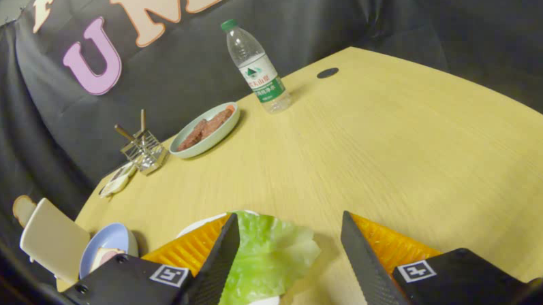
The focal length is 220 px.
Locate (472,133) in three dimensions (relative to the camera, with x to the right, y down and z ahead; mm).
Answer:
(222, -18, 174)

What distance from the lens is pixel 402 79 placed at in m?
0.333

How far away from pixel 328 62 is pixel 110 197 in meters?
0.874

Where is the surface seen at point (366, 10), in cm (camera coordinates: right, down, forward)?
(32.6, -57.3, 58.5)

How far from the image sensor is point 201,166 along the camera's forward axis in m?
0.454

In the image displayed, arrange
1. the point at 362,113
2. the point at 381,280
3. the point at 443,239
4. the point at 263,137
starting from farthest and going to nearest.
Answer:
the point at 263,137 > the point at 362,113 > the point at 443,239 > the point at 381,280

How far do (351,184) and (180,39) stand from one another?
788 mm

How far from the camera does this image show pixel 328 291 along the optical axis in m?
0.145

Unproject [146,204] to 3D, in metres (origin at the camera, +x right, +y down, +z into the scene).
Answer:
(-0.280, 0.139, 0.434)

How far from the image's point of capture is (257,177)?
0.327 metres

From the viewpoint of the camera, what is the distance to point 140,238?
336 mm

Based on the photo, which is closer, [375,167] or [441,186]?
[441,186]

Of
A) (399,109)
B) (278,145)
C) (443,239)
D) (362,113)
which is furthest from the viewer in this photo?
(278,145)

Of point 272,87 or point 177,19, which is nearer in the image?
point 272,87

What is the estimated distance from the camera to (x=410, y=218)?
0.159 meters

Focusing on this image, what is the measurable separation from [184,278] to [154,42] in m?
0.879

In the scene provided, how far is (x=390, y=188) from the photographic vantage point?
0.196 meters

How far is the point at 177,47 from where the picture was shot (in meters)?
0.683

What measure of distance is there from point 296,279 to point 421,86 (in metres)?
0.355

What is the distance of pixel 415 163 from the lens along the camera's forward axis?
0.651ft

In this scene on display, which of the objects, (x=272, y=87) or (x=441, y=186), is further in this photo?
(x=272, y=87)

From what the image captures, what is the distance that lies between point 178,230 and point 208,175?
134mm

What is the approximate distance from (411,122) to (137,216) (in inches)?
21.30
